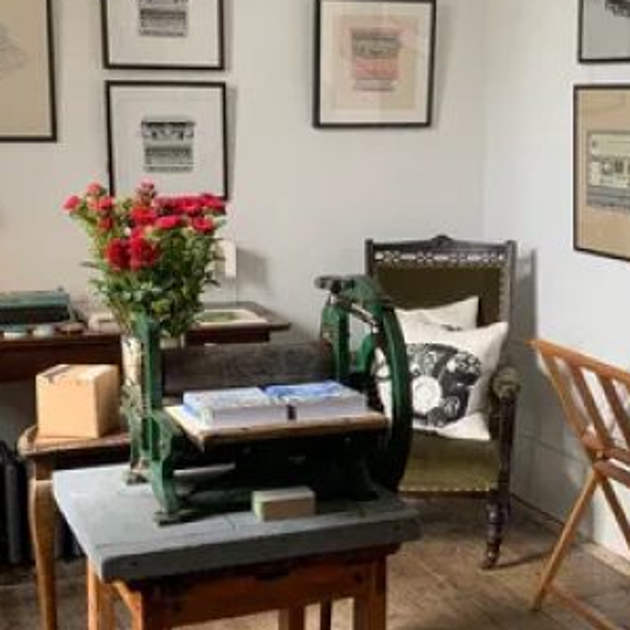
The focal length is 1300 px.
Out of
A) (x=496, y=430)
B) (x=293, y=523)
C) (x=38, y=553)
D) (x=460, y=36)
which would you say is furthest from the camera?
(x=460, y=36)

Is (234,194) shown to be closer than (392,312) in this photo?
No

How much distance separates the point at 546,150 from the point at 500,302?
61cm

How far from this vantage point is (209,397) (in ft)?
8.24

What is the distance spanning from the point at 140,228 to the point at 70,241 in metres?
2.33

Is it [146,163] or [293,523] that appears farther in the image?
[146,163]

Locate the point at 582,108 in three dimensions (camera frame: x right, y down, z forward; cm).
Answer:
(97, -75, 472)

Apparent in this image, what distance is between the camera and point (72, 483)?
2.77 m

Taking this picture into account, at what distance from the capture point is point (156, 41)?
4937mm

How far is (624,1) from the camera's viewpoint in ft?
14.5

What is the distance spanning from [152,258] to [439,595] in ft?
6.89

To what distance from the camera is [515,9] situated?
17.0 feet

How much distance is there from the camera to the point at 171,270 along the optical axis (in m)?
2.66

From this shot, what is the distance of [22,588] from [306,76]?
221 centimetres

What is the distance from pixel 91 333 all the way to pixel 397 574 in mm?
1330

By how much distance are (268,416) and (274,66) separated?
2.91m

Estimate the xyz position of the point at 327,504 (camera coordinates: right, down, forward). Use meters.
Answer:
(0.03, 0.38, 2.57)

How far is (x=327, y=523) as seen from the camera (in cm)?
247

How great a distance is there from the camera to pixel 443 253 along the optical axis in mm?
5118

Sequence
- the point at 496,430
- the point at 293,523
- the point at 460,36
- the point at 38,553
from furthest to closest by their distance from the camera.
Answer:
the point at 460,36, the point at 496,430, the point at 38,553, the point at 293,523

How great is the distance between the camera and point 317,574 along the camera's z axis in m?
2.52

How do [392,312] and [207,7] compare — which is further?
[207,7]

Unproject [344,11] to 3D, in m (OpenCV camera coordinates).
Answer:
(0.12, -1.19, 5.16)
